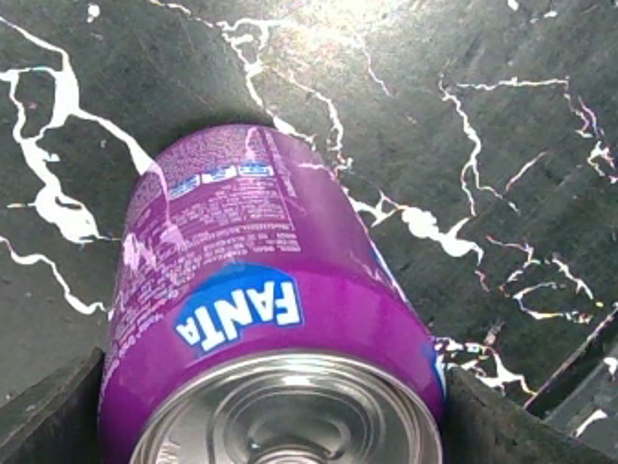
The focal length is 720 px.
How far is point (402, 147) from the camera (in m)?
0.222
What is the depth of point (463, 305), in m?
0.253
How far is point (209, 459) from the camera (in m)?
0.092
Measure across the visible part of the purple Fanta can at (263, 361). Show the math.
True size ≈ 5.7 cm
Endpoints: (109, 354), (439, 370)
Apparent size = √((439 - 109)² + (370 - 354)²) = 330 px
